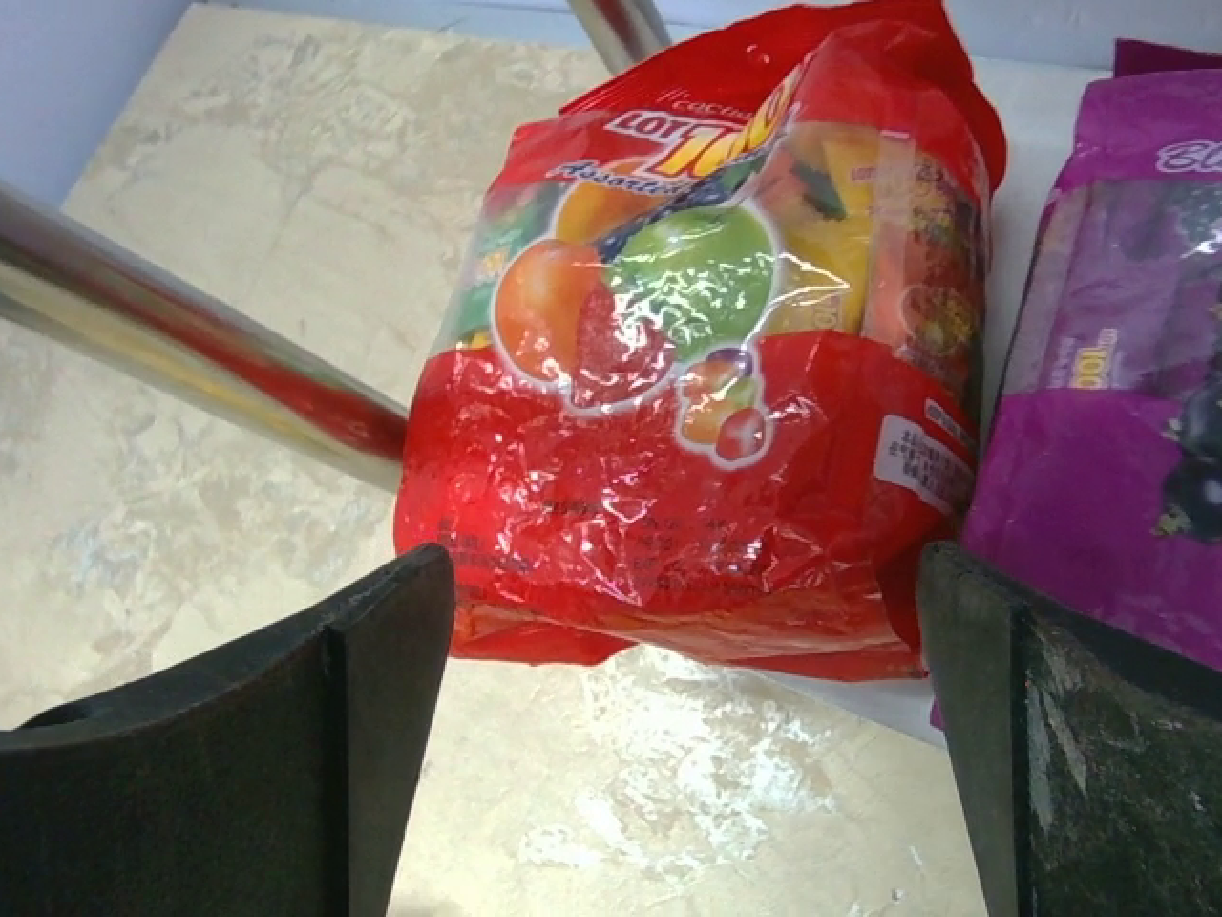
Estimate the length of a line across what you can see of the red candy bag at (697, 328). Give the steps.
Real size: about 12.8 cm
Endpoints: (454, 303), (979, 358)
Apparent size = sqrt((979 - 454)^2 + (358 - 303)^2) = 528 px
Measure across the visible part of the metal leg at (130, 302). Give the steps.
Real size: about 2.1 cm
Endpoints: (100, 360), (151, 265)
Apparent size = sqrt((151 - 100)^2 + (360 - 265)^2) = 108 px
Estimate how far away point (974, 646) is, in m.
0.120
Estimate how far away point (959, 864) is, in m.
0.247
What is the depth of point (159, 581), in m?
0.408
